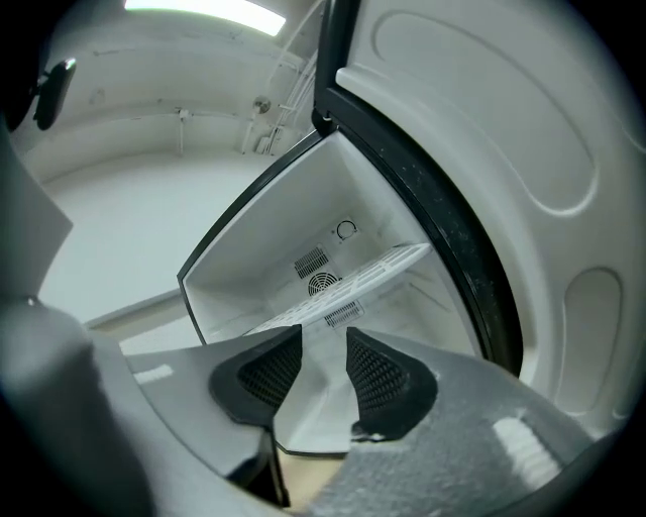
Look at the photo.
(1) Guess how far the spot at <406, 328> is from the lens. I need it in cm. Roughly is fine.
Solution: 30 cm
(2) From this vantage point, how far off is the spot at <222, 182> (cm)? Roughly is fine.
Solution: 121 cm
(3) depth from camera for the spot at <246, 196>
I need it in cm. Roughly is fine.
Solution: 18 cm
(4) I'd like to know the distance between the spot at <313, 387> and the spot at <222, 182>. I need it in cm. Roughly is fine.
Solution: 164 cm
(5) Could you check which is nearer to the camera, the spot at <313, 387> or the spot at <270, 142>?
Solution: the spot at <313, 387>
